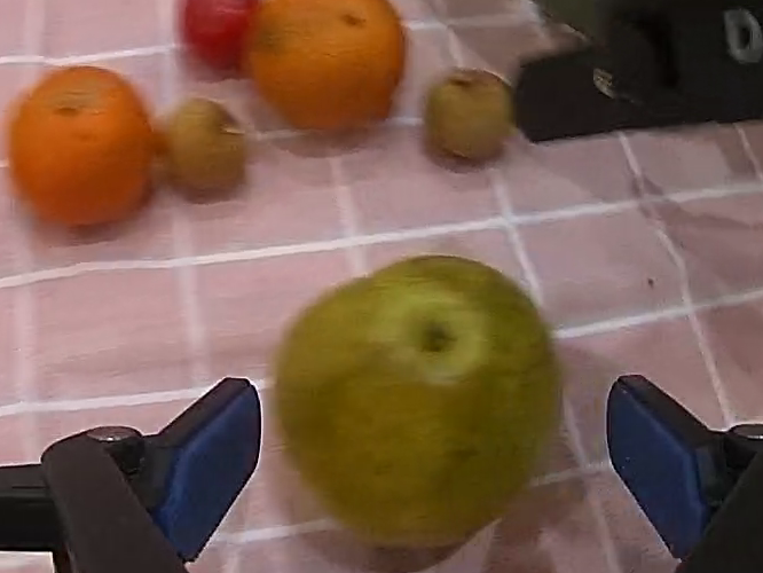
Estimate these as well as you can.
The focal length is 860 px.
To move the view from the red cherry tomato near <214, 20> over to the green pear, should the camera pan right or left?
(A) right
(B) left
A
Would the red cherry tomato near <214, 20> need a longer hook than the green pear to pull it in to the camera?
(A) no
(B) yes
B
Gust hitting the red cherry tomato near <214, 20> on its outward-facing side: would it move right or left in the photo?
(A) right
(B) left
A
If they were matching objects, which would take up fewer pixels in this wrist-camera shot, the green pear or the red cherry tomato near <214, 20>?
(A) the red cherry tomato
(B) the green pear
A
